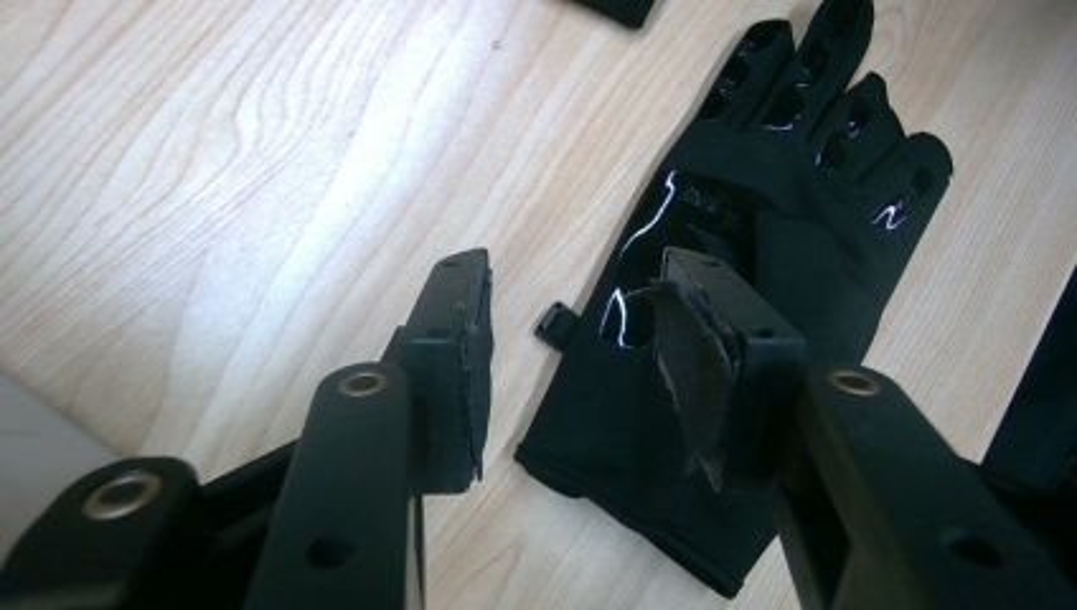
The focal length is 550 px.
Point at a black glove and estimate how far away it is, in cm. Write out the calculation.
Pixel: (798, 189)
Edge pixels: (632, 215), (870, 335)
Size in pixels = sqrt((870 - 632)^2 + (335 - 215)^2) = 267 px
True size: about 9.1 cm
Distance = focal length * true size / size in pixels = 550 * 9.1 / 267 = 18.7 cm
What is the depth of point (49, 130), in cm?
17.3
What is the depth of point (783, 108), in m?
0.19
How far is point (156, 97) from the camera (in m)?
0.18
